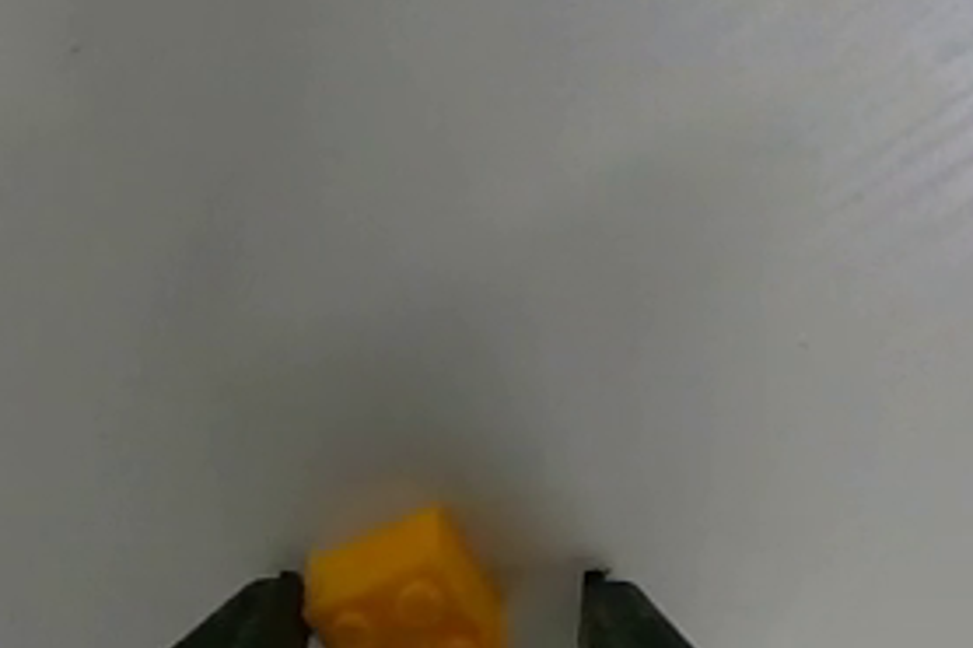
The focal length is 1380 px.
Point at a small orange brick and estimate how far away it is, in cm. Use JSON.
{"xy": [404, 607], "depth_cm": 13.9}
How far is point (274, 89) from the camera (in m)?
0.121
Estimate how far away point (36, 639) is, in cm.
14.9
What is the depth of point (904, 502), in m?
0.144
